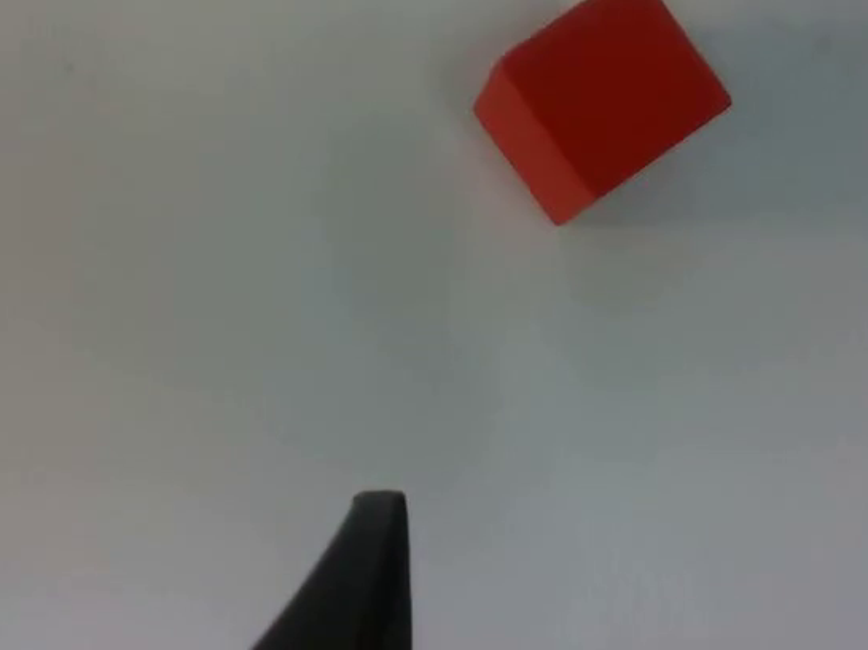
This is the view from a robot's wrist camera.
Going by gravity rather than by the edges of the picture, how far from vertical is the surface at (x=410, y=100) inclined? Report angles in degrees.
90
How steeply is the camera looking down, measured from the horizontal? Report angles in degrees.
83
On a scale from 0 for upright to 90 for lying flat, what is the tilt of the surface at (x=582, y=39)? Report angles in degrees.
89
